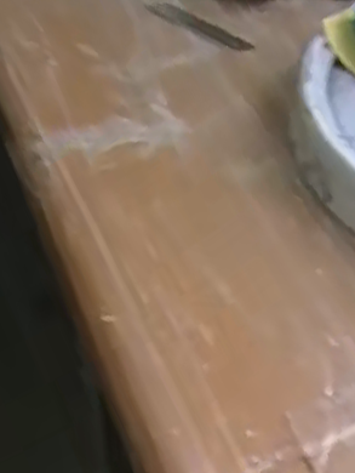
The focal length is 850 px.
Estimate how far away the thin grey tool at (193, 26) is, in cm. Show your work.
Opposite edges: (148, 4), (251, 49)
Real size across the line of sight ≈ 8.5 cm
Size in the image = sqrt((251 - 148)^2 + (49 - 4)^2) = 112 px
Depth = focal length * real size / size in the image = 850 * 8.5 / 112 = 64.5 cm
